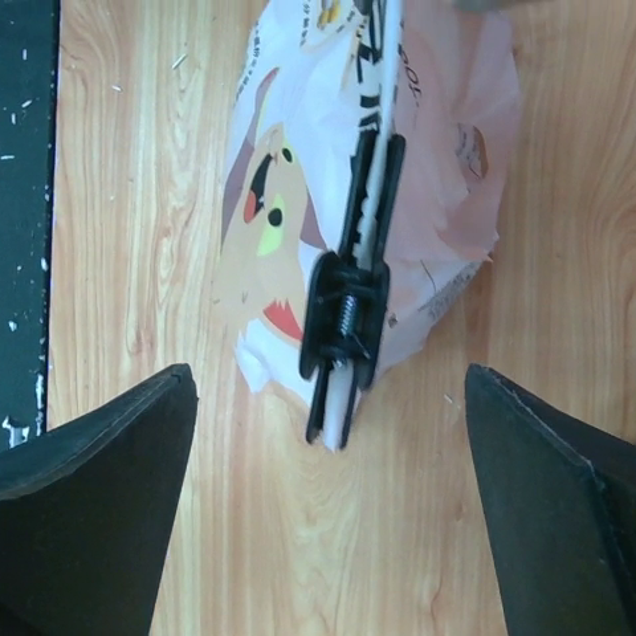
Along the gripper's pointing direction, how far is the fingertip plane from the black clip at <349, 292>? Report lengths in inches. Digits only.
1.4
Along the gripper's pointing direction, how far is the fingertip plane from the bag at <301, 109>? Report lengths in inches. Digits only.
4.3
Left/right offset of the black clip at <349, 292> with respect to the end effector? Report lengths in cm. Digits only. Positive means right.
1.2
